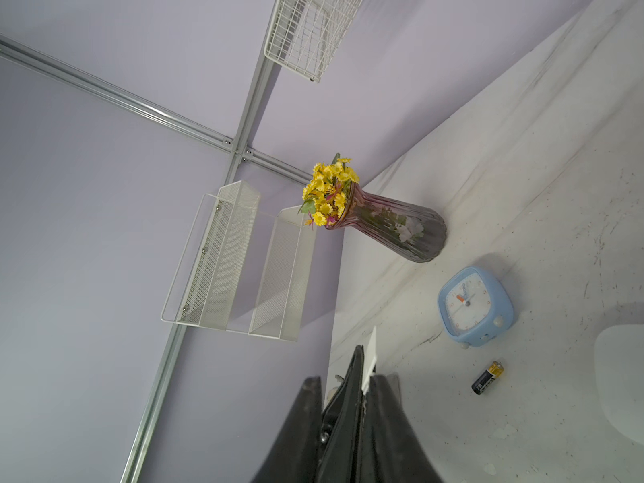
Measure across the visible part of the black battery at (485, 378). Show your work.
True span ≈ 5.1 cm
Edges: (473, 391), (500, 364)
Span in pixels = √((500 - 473)² + (391 - 364)²) = 38 px
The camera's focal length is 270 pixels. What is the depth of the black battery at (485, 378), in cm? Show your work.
Depth = focal length · true span / span in pixels = 270 · 5.1 / 38 = 36.2 cm
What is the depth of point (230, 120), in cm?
74.9
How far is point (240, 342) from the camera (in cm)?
71.0
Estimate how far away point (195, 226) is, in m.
0.723
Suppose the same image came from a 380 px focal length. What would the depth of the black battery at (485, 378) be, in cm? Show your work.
Depth = focal length · true span / span in pixels = 380 · 5.1 / 38 = 51.0 cm
